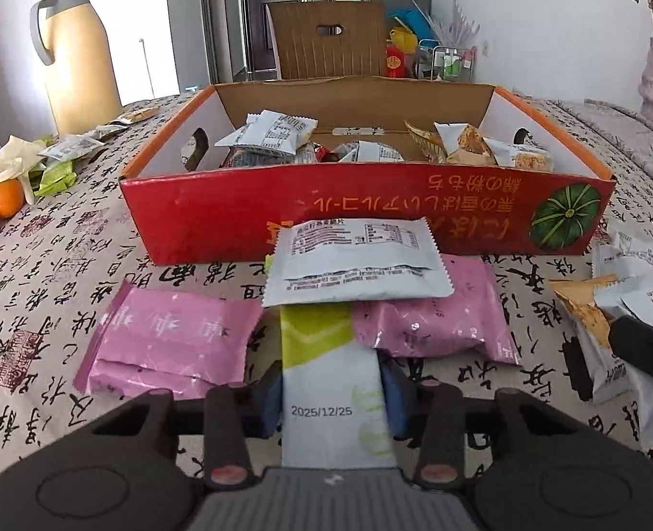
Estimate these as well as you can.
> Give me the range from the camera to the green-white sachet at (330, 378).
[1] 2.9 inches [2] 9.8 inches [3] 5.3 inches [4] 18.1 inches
[3]
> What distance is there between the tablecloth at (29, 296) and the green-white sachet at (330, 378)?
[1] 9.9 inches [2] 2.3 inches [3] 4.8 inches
[1]
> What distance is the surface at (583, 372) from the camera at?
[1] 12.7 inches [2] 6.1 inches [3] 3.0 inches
[2]
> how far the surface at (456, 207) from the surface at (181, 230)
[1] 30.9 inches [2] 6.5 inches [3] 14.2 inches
[2]
